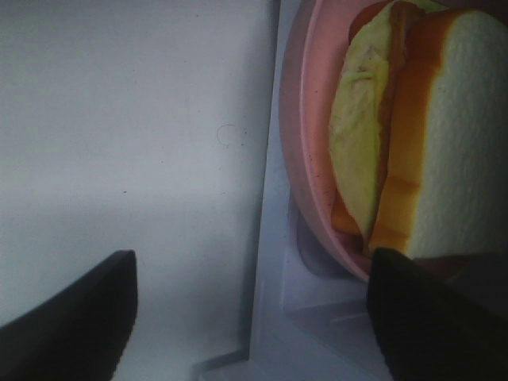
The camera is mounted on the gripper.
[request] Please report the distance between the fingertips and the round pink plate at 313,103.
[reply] 0.127 m
